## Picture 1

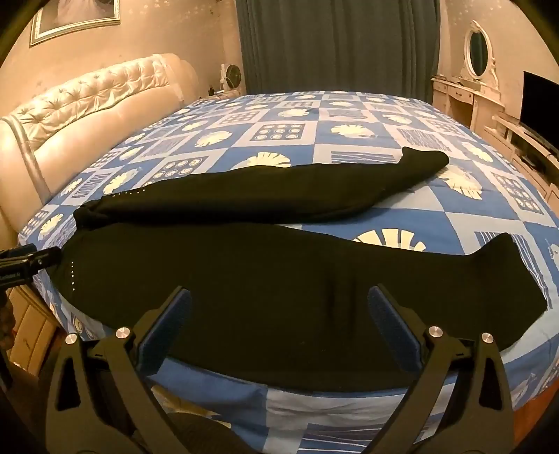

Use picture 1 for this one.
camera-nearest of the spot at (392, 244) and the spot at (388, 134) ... The spot at (392, 244).
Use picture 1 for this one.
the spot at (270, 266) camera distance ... 23.0 cm.
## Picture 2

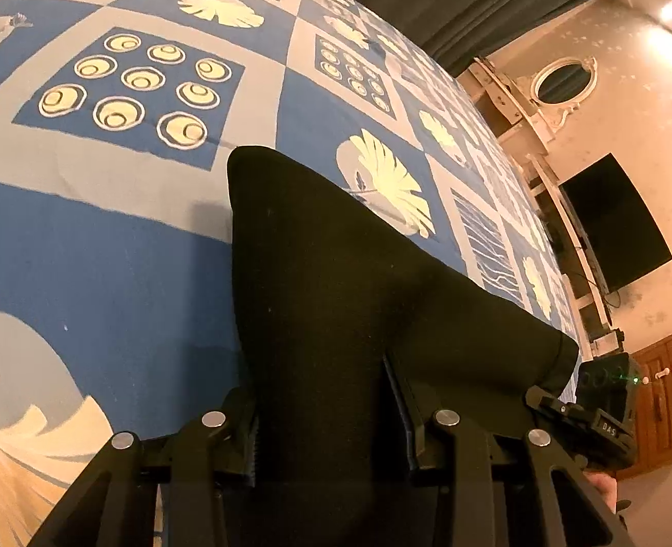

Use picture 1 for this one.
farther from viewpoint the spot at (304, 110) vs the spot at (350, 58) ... The spot at (350, 58).
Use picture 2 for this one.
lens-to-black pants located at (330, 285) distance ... 10.9 cm.
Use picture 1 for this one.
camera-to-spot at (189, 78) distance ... 145.1 cm.
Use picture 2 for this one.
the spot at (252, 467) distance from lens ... 6.3 cm.
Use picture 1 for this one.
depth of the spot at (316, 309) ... 18.6 cm.
